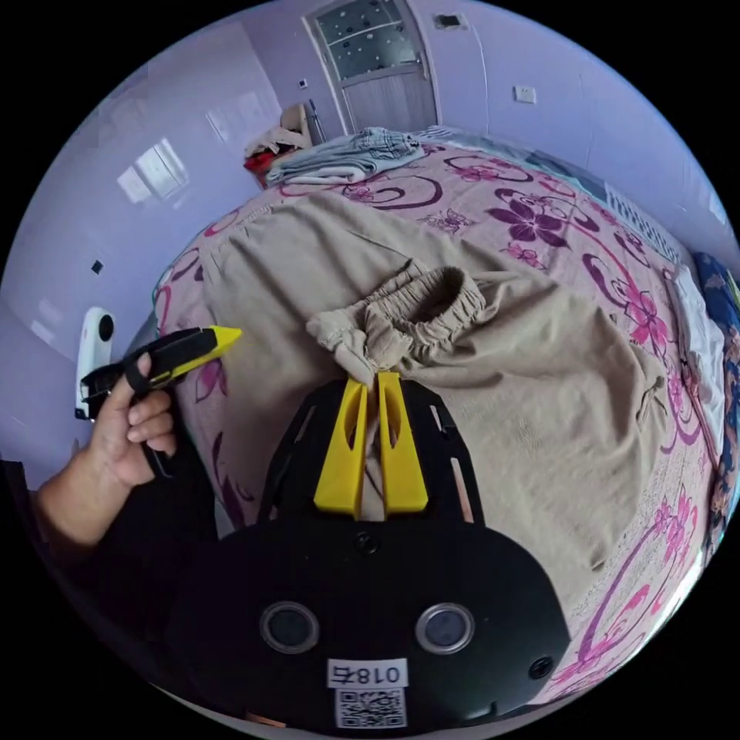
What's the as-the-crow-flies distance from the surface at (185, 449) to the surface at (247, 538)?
Approximately 28.9 cm.
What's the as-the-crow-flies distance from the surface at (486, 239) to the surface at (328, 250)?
Approximately 22.7 cm.
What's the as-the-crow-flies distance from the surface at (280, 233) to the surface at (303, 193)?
Approximately 28.7 cm.
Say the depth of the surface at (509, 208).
Depth: 27.9 cm.
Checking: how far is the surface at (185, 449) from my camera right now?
Looks like 22.0 cm.
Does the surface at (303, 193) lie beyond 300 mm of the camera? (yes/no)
yes
